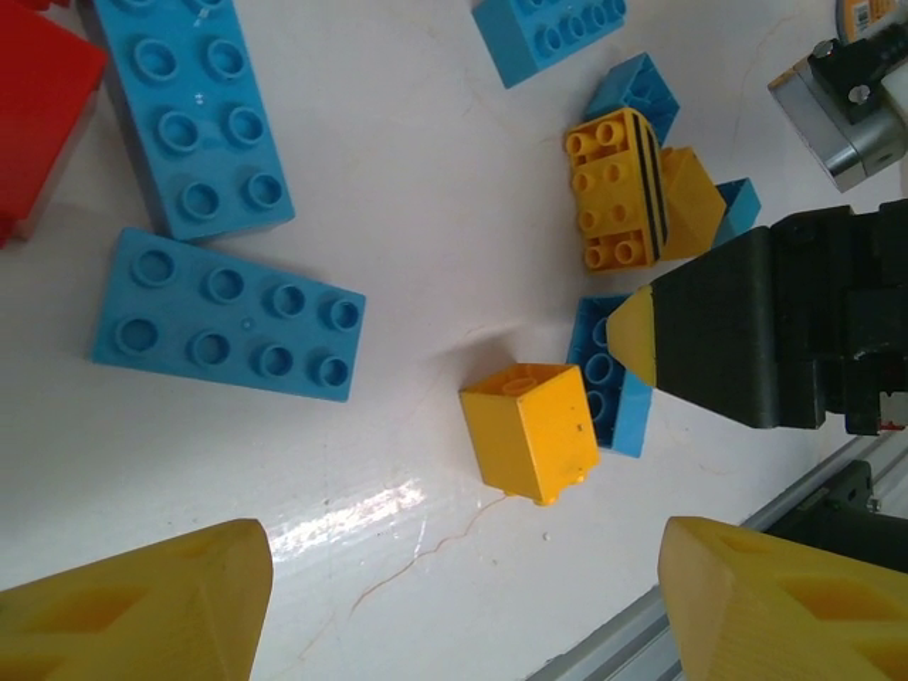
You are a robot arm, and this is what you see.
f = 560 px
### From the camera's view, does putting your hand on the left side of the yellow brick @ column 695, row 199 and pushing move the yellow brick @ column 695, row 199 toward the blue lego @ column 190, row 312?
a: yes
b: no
b

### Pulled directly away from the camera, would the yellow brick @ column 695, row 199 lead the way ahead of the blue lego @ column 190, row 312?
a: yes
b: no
a

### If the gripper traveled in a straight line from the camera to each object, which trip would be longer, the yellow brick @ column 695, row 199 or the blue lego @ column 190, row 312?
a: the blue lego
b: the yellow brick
b

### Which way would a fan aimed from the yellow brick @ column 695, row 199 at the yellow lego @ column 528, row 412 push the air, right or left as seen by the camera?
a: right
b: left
b

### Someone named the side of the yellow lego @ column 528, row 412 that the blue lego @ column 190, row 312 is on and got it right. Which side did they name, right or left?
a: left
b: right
a

